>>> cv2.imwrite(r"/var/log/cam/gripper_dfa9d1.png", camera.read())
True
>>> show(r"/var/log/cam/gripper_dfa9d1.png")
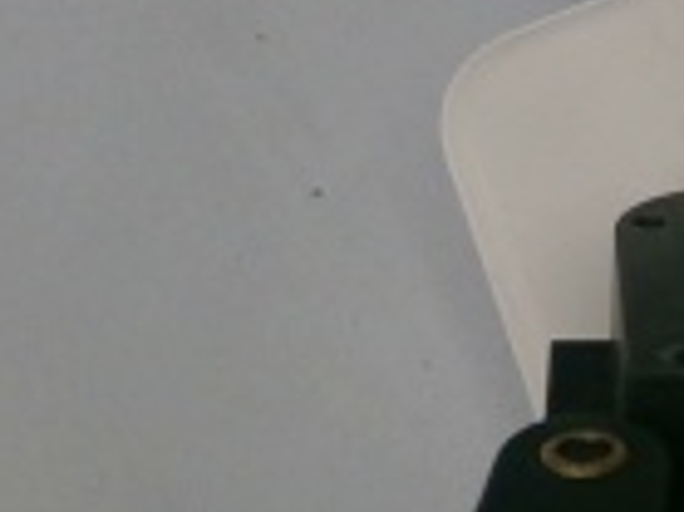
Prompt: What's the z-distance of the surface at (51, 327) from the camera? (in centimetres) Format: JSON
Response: {"estimate_cm": 16.2}

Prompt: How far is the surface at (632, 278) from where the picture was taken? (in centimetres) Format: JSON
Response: {"estimate_cm": 8.3}

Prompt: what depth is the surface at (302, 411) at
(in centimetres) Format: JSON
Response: {"estimate_cm": 14.5}

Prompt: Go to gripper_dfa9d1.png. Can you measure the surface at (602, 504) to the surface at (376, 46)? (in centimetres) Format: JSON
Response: {"estimate_cm": 10.3}

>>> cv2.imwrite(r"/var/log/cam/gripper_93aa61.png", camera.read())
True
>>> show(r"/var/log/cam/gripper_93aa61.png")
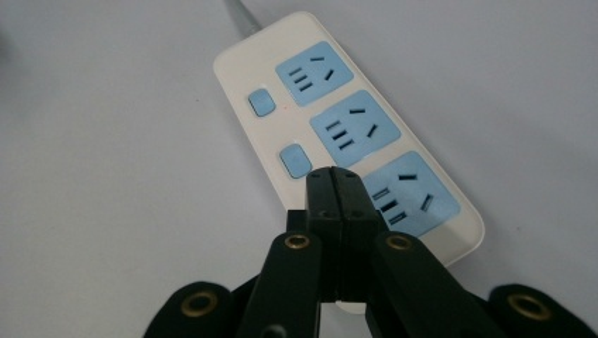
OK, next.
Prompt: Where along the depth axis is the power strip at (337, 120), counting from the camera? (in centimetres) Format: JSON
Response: {"estimate_cm": 15.4}

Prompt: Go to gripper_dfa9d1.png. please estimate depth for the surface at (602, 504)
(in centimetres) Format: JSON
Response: {"estimate_cm": 6.5}

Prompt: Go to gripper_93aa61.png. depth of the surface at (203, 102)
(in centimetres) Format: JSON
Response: {"estimate_cm": 20.8}

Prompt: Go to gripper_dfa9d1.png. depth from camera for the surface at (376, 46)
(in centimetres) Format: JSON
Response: {"estimate_cm": 15.6}

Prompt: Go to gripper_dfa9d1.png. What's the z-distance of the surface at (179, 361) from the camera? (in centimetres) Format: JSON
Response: {"estimate_cm": 15.4}

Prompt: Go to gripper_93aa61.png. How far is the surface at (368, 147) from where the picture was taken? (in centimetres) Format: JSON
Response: {"estimate_cm": 14.5}

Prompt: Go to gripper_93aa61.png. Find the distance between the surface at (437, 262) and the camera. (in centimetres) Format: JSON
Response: {"estimate_cm": 6.4}

